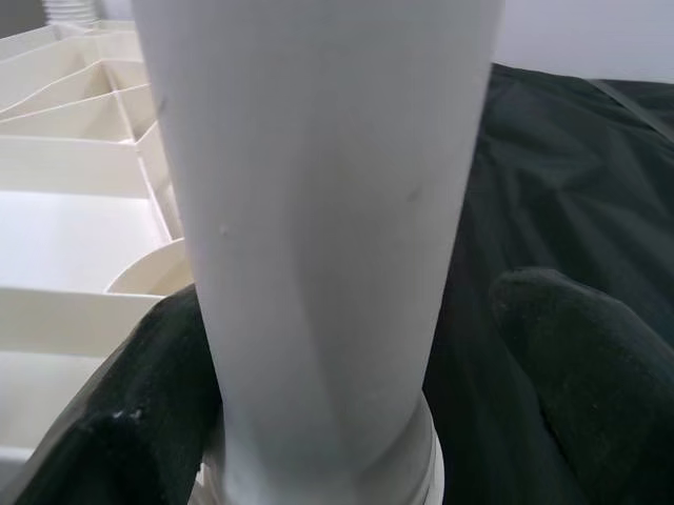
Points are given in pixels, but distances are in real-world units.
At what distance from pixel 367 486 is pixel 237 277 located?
0.043m

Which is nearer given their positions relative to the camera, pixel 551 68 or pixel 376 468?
pixel 376 468

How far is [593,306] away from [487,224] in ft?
0.568

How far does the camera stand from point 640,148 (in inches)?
12.58

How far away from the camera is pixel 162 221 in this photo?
20.4 cm

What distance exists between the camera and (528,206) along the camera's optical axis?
25.6 cm

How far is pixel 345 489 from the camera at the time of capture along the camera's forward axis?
0.068 m

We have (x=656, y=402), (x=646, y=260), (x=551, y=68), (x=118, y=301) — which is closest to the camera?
(x=656, y=402)

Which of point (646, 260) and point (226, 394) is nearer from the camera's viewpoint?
point (226, 394)

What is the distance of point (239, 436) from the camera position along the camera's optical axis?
68 mm

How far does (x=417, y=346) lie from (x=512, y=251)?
0.586 feet

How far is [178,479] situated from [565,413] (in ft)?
0.201

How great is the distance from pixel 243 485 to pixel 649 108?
19.80 inches

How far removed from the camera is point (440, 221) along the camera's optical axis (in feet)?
0.172

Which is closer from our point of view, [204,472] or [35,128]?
[204,472]

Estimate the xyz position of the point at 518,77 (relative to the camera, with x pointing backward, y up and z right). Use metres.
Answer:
(-0.475, 0.188, 0.206)

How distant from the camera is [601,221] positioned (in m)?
0.239

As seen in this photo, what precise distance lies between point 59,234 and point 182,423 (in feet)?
0.573

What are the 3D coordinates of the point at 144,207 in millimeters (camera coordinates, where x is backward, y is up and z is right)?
(-220, 19, -99)

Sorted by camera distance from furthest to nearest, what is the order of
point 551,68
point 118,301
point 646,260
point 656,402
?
point 551,68
point 646,260
point 118,301
point 656,402

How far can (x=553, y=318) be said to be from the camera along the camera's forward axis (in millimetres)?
77

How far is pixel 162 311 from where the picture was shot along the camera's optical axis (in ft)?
0.232

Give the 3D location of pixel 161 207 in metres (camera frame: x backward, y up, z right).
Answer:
(-0.213, 0.018, -0.088)
